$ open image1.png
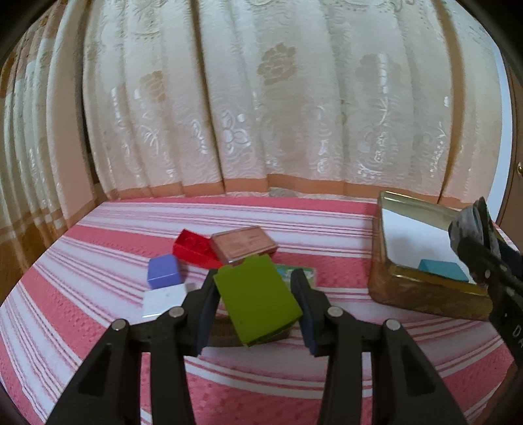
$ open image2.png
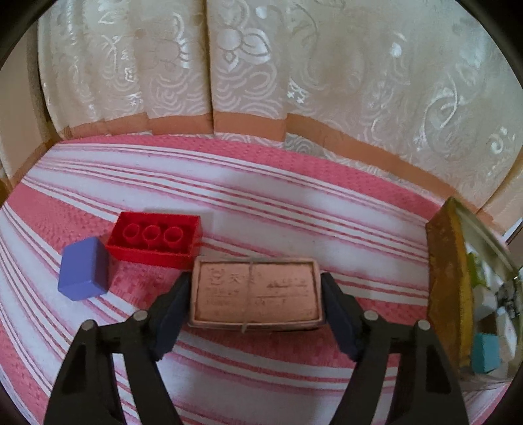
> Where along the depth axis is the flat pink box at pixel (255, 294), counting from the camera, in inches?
4.0 in
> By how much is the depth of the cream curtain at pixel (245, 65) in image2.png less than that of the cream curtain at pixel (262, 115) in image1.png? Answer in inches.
7.8 in
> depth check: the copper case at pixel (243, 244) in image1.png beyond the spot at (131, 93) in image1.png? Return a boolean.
False
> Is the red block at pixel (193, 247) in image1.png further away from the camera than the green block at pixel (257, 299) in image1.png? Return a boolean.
True
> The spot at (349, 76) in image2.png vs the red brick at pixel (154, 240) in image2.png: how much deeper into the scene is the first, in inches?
1.6 in
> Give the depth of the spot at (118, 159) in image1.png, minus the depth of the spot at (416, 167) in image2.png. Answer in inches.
7.3 in
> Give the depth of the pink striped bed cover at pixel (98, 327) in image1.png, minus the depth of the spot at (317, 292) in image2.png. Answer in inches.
1.9 in
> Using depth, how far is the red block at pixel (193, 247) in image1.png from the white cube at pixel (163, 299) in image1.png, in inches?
2.8 in
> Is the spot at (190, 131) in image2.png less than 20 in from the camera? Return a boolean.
True
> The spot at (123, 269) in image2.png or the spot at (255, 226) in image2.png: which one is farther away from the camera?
The spot at (255, 226) in image2.png
